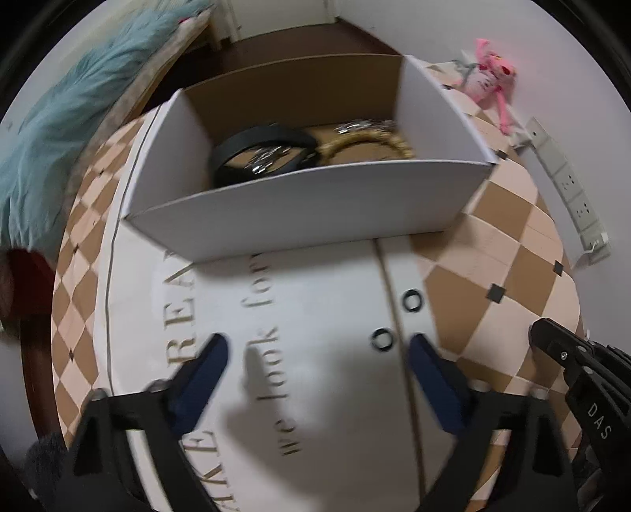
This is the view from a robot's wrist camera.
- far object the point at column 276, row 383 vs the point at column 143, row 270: The point at column 143, row 270.
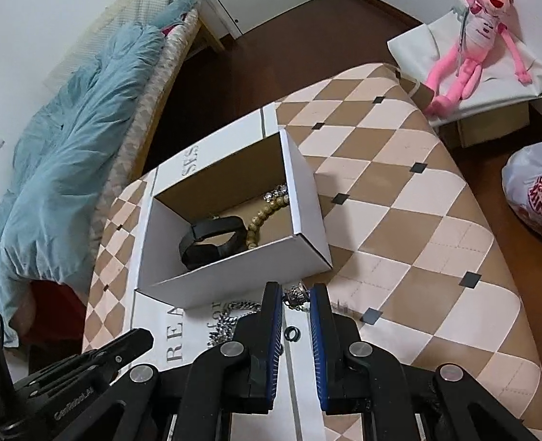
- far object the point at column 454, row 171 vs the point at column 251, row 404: The point at column 454, row 171.
